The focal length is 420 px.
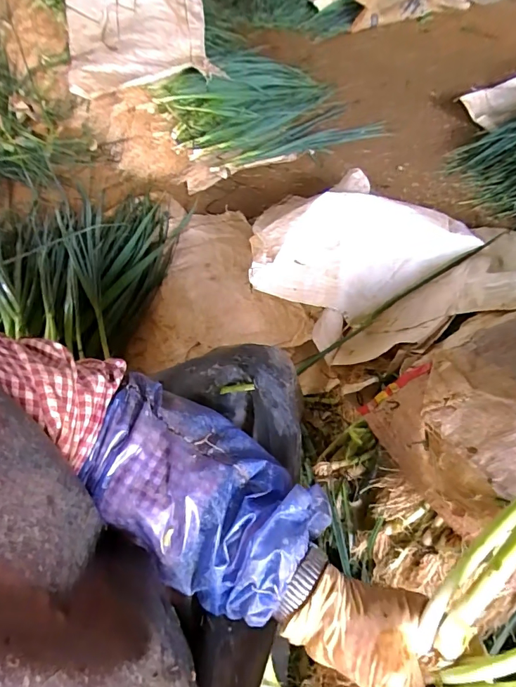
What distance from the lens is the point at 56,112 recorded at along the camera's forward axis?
1529 millimetres

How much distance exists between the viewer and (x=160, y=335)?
95.7 cm

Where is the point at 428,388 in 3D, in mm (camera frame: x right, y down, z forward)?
(240, 63, 584)

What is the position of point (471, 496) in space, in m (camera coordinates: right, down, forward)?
(0.252, 0.181, 0.491)

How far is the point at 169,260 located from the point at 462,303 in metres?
0.709

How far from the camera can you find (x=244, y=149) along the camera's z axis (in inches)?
53.91

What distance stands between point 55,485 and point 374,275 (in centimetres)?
74.9

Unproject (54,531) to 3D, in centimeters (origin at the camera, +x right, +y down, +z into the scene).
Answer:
(-11.1, 10.2, 22.5)

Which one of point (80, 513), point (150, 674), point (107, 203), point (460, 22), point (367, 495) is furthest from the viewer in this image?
point (460, 22)

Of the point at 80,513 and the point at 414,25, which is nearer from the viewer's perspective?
the point at 80,513

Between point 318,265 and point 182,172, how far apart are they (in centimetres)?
70.9

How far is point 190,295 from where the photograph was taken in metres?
1.015

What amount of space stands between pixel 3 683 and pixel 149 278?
3.095ft

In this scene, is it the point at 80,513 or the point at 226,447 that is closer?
the point at 80,513

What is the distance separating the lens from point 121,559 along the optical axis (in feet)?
0.922

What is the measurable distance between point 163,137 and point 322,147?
52.5 cm

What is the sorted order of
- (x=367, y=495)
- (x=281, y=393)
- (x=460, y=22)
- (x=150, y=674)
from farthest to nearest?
(x=460, y=22) → (x=367, y=495) → (x=281, y=393) → (x=150, y=674)

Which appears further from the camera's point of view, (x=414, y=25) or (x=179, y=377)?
(x=414, y=25)

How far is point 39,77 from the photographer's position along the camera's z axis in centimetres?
152.3

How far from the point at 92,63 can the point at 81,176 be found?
434 millimetres

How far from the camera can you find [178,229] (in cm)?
114.8

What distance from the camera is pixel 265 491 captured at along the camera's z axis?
0.316 m

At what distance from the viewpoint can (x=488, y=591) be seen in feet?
0.888
